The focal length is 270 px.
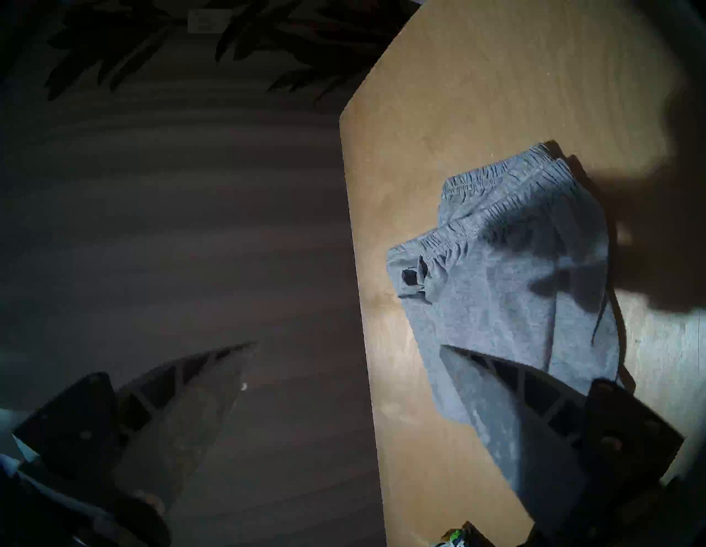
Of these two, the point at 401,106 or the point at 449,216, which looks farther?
the point at 401,106

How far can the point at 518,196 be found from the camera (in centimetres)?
16.0

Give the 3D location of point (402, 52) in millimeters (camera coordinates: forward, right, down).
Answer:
(295, 66, -269)

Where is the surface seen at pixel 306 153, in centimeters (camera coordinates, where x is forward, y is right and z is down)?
(97.4, -15.8, -43.8)

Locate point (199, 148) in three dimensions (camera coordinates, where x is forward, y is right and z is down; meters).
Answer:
(0.838, -0.502, -0.413)

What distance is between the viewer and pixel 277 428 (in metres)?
0.90

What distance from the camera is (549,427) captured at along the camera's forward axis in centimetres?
5.4

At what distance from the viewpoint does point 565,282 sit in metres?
0.14

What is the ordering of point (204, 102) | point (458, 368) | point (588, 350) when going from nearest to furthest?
point (458, 368) < point (588, 350) < point (204, 102)

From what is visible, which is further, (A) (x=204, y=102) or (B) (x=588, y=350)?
(A) (x=204, y=102)

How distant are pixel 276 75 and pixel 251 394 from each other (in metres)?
1.18

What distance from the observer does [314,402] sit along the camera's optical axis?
0.95 metres

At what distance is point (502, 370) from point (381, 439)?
47.4 centimetres

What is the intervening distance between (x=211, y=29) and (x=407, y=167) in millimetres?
809

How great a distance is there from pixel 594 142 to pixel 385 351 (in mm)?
363

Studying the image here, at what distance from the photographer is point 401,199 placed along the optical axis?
0.34 meters

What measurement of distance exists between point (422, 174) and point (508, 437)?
0.28 m

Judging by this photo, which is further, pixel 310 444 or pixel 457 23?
pixel 310 444

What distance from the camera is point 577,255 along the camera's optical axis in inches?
5.28

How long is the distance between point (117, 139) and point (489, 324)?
44.30 inches

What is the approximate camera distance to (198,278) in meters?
0.82

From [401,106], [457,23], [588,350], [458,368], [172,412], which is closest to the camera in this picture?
[172,412]

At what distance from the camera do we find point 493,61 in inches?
7.58
